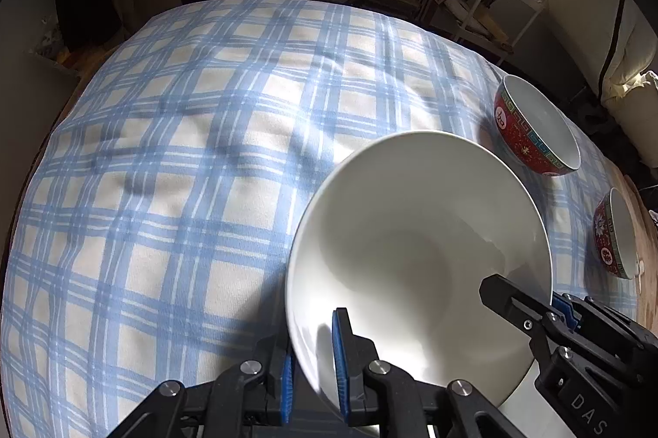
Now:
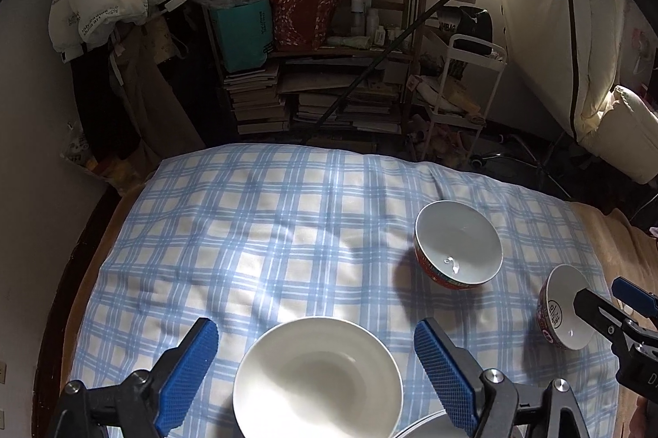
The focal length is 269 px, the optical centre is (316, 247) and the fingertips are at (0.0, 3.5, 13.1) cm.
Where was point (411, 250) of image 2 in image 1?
[486, 118]
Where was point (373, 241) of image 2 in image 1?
[447, 95]
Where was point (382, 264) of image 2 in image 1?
[464, 120]
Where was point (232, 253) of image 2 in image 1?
[256, 74]
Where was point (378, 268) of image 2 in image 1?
[460, 123]
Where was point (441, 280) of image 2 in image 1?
[534, 153]
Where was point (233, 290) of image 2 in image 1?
[259, 113]
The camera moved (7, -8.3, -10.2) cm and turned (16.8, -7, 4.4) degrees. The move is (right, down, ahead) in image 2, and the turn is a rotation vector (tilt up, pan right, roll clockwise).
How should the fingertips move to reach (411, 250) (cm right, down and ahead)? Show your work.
In image 1: (486, 118)
Lens distortion: too large to triangulate
Depth ≈ 31.5 cm
Right of the camera ≈ 11.5 cm
Down from the camera ≈ 0.4 cm
From the fingertips = (right, down, depth) - fingertips = (11.5, 0.4, 31.5) - (0.0, 3.5, 13.1) = (11.5, -3.1, 18.4) cm
Between the fingers? no
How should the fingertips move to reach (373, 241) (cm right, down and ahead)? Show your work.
In image 1: (447, 95)
Lens distortion: too large to triangulate
Depth ≈ 31.8 cm
Right of the camera = (x - centre x) × depth / focal length = (373 - 316) × 31.8 / 269 = 6.7 cm
Down from the camera = (y - centre y) × depth / focal length = (241 - 247) × 31.8 / 269 = -0.7 cm
From the fingertips = (right, down, depth) - fingertips = (6.7, -0.7, 31.8) - (0.0, 3.5, 13.1) = (6.7, -4.2, 18.7) cm
Between the fingers? no
